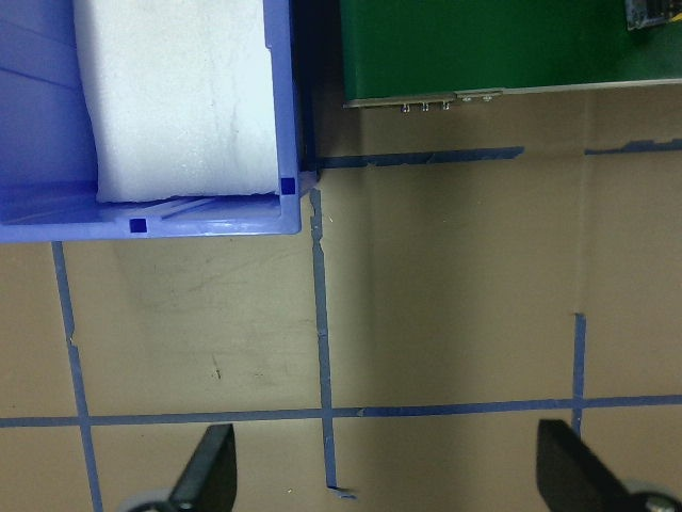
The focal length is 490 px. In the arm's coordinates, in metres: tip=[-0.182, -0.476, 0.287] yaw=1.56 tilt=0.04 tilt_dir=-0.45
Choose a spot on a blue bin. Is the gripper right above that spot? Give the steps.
Blue bin: at (48, 157)
Spot straight below the gripper: (364, 273)
Offset right in the image ≈ -0.231 m
Offset up in the image ≈ 0.105 m
Image right, in the arm's axes = (cos(yaw), sin(yaw)) = (cos(1.56), sin(1.56)) = (0.011, 1.000)
Image up, in the arm's axes = (-sin(yaw), cos(yaw)) = (-1.000, 0.011)
Move = offset right · image right + offset up · image up = -0.231 · (0.011, 1.000) + 0.105 · (-1.000, 0.011) = (-0.108, -0.230) m
New position = tip + move = (-0.182, -0.476) + (-0.108, -0.230) = (-0.290, -0.706) m
Distance to move = √((-0.108)² + (-0.230)²) = 0.254 m
Lined up (within 0.02 m)? 0.254 ≥ 0.02, so no
